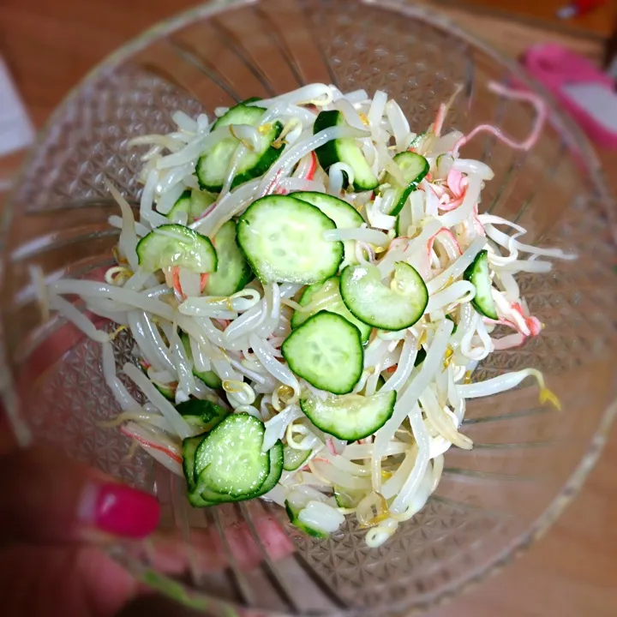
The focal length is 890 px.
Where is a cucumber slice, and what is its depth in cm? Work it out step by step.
Pixel: (288, 241)
Edges: (241, 216), (338, 267)
Apparent span = sqrt((338 - 241)^2 + (267 - 216)^2) = 110 px
Real span: about 3.2 cm
Depth = focal length * real span / apparent span = 890 * 3.2 / 110 = 25.9 cm
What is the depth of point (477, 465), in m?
0.290
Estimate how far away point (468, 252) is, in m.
0.279
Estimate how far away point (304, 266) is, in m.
0.261
